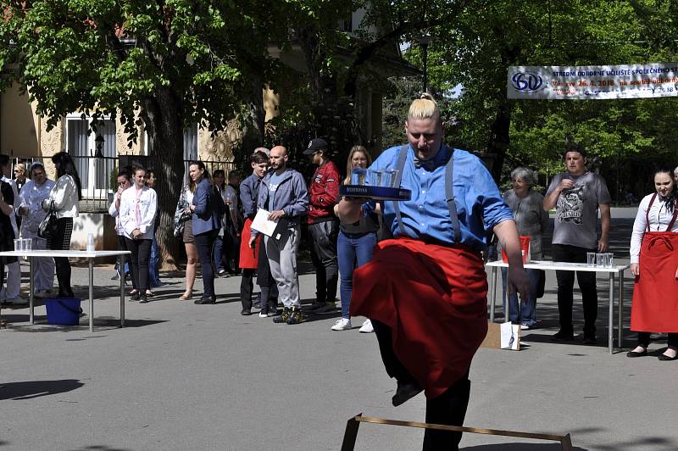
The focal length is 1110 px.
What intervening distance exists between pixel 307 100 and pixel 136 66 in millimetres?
7299

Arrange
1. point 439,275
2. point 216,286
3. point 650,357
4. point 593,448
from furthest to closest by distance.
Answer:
point 216,286, point 650,357, point 593,448, point 439,275

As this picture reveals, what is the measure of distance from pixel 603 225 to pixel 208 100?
11.6 metres

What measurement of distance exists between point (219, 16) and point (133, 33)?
160 centimetres

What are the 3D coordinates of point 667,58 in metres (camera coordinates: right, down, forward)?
(12.65, -6.41, 42.88)

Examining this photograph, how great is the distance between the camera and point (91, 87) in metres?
19.2

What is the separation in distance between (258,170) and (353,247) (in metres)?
2.31

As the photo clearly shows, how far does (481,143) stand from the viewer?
43.4m

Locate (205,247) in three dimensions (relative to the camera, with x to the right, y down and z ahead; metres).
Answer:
(-1.79, 0.29, 14.92)

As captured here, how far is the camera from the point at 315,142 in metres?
13.0

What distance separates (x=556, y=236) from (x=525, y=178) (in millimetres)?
1309

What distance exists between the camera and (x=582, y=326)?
41.8 feet

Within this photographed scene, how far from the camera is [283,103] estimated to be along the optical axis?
80.9 feet

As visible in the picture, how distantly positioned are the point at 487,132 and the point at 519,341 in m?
31.3

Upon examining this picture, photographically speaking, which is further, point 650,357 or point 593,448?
point 650,357

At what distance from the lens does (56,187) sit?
14.1 m

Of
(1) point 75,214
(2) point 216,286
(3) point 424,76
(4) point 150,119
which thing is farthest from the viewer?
(3) point 424,76

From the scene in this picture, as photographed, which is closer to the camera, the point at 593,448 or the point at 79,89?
the point at 593,448

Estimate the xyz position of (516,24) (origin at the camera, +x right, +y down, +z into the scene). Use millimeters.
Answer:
(5133, -5819, 32188)

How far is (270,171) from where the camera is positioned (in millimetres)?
13070

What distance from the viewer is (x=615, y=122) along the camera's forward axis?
63219mm

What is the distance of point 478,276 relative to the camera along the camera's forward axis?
5277mm
